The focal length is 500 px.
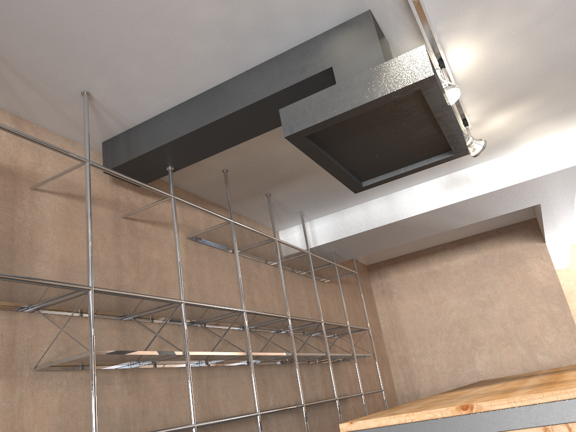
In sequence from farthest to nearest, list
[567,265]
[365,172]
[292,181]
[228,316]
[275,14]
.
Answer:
[567,265], [292,181], [228,316], [365,172], [275,14]

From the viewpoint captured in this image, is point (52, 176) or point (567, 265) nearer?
point (52, 176)

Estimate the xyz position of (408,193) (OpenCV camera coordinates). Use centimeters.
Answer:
(99, -18, 409)

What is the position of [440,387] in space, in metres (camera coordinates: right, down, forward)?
(1.81, 2.05, 5.94)

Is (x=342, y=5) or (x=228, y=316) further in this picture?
(x=228, y=316)

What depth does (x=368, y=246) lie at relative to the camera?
4.65 meters

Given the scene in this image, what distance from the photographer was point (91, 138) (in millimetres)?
2657

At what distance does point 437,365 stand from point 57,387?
4904mm

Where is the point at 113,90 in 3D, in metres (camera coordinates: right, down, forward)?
(-0.81, -0.58, 2.32)

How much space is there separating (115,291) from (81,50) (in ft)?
3.29

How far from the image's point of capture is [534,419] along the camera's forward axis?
1270 millimetres

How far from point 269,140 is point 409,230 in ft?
6.28

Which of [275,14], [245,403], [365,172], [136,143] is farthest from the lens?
[245,403]

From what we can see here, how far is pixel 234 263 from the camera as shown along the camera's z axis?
373cm

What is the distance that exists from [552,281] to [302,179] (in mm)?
3696

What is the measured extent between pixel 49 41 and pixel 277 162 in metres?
1.61

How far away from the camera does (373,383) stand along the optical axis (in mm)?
5565

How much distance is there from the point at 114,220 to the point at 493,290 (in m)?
4.73

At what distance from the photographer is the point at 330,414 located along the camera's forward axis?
14.3 feet

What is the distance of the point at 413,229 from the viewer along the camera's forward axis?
4.38 meters

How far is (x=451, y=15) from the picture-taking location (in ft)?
7.30

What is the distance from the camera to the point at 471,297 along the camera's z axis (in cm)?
602

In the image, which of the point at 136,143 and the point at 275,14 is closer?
the point at 275,14
